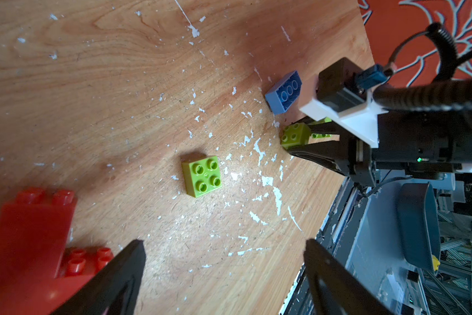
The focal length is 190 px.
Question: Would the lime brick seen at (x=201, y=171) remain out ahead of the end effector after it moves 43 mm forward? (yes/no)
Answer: yes

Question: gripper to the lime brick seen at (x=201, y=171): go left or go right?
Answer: left

